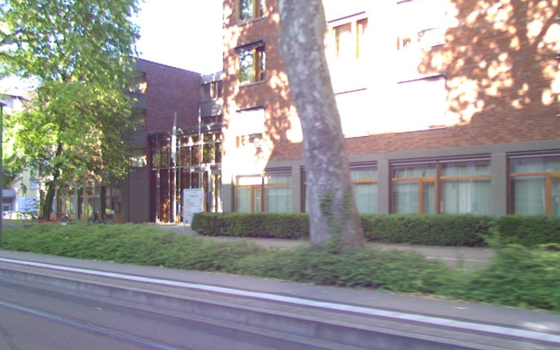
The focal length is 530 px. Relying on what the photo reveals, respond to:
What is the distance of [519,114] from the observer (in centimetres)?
1776

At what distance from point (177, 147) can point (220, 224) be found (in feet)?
63.9

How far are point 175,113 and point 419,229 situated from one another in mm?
33472

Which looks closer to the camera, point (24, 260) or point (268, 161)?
point (24, 260)

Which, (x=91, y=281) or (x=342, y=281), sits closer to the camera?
(x=342, y=281)

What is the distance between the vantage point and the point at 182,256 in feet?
35.8

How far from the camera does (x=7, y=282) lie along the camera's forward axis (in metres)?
10.2

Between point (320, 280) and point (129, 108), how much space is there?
109ft

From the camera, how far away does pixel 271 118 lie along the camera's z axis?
25126 millimetres

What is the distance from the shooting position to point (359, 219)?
29.6ft

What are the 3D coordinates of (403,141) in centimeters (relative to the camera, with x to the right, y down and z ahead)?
(472, -124, 2054)

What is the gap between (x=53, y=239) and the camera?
14.8 m

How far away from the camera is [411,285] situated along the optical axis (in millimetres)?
7383

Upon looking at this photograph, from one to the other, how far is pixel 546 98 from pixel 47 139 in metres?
36.8

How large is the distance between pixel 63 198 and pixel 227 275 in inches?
1485

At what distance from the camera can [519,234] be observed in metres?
15.8

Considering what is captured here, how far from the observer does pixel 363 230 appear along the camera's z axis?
903 cm

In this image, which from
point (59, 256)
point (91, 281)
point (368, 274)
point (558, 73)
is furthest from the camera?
point (558, 73)

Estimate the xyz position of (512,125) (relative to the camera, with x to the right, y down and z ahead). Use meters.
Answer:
(7.75, -1.60, 17.87)

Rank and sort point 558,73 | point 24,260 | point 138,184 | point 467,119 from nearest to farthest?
1. point 24,260
2. point 558,73
3. point 467,119
4. point 138,184

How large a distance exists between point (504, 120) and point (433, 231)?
4.45 meters

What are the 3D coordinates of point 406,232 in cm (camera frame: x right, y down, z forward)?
(434, 193, 1818)

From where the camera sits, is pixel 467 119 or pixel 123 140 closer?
pixel 467 119
